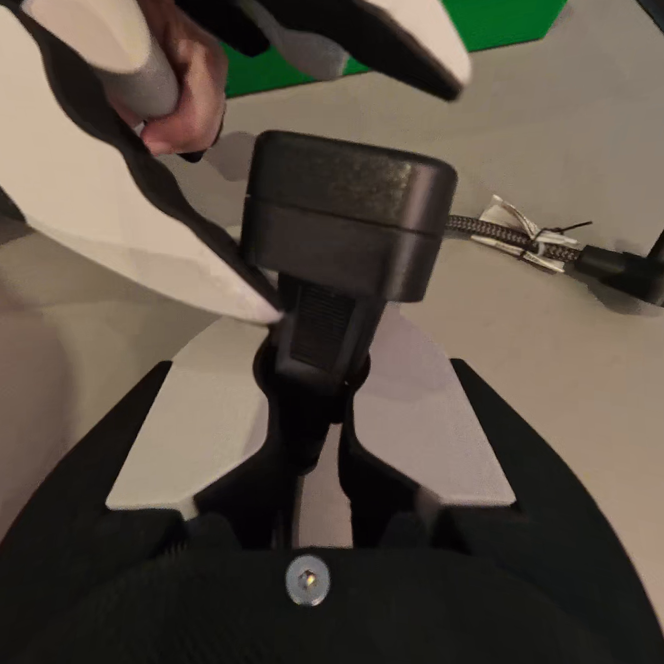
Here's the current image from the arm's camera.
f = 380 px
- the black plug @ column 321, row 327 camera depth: 3.2 inches
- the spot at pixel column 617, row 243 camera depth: 9.2 inches
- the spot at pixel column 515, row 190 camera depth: 9.7 inches
